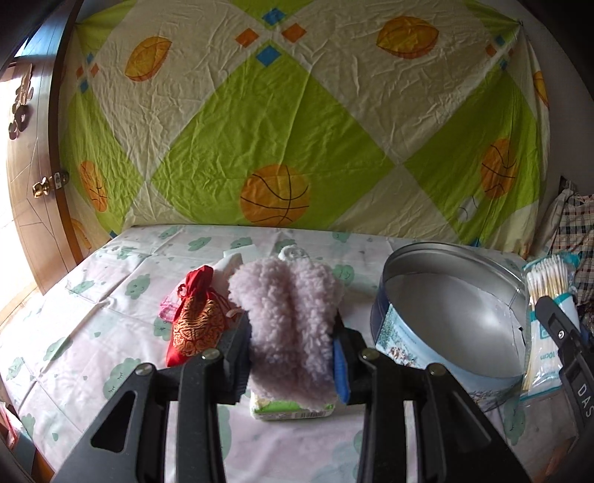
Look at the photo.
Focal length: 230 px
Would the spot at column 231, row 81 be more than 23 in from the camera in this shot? no
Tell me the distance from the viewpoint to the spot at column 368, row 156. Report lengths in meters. Depth: 0.392 m.
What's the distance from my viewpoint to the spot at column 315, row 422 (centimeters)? The camera is 16.1 cm from the spot at column 315, row 422.
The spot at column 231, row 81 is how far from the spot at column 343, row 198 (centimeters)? About 33.2 cm, straight-line.
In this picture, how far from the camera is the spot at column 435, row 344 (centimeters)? Around 22.0 cm.
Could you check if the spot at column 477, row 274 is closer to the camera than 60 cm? yes
